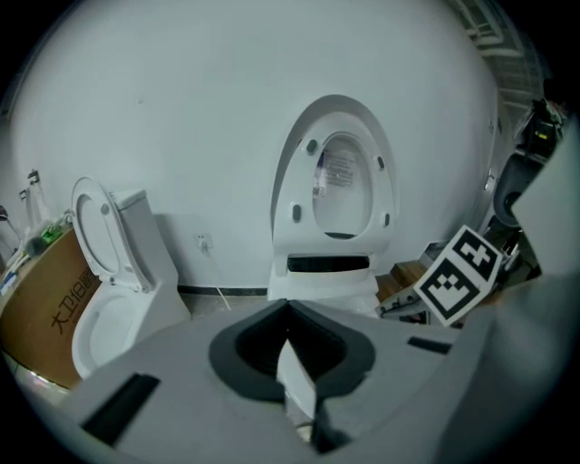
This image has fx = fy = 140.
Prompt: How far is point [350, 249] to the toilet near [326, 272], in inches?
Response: Approximately 4.0 in.

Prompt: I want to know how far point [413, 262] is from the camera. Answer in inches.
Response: Approximately 37.3 in.

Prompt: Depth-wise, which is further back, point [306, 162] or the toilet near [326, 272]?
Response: The toilet near [326, 272].

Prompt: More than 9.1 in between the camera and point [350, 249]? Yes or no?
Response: Yes.

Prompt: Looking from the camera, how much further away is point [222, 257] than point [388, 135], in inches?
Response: Approximately 8.3 in.

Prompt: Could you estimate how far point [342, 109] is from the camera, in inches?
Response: Approximately 12.8 in.

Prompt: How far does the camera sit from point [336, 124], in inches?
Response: Approximately 12.5 in.

